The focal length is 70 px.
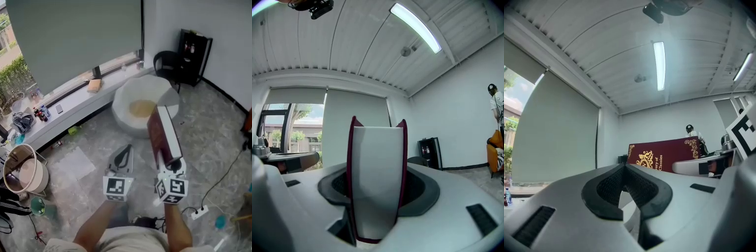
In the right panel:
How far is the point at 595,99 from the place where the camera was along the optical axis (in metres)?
1.99

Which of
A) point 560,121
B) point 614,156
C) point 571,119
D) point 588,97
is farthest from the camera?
point 614,156

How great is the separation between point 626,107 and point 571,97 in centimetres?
213.8

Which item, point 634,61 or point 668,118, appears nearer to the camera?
point 634,61

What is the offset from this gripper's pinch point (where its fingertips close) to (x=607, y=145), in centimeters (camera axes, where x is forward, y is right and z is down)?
(188.2, -64.0, 49.7)

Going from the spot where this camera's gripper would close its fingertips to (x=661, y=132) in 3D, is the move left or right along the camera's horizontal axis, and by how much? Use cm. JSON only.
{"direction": "right", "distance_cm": 115.0}

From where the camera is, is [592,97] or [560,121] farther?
[592,97]

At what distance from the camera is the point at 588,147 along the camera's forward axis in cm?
165.6

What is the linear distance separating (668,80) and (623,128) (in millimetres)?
2331

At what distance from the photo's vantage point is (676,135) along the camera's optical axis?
7.900ft

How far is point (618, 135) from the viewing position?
2.86 metres

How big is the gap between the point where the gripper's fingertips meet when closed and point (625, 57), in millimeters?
1939

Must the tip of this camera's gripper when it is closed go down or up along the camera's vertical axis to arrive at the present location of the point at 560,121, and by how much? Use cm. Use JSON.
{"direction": "up", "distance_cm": 13.4}

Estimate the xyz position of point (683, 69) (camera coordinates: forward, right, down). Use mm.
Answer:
(1531, 1515, -1546)

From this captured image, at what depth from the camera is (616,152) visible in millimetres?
2387

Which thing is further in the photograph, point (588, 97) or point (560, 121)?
point (588, 97)

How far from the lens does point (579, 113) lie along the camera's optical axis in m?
1.53

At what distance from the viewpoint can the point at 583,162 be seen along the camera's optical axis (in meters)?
1.39

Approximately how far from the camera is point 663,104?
2732mm

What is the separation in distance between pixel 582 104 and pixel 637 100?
6.209ft

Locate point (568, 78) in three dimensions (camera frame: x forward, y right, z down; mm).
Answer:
(1150, -1327, -1041)

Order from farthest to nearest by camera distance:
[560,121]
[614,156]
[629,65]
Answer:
[614,156] → [629,65] → [560,121]

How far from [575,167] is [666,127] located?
9.552 feet

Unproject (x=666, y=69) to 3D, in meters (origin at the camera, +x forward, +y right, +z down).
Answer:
(1.592, 0.986, -1.475)

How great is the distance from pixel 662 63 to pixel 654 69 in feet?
1.73

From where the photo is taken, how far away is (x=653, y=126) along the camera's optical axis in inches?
108.59

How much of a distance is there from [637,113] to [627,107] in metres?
0.53
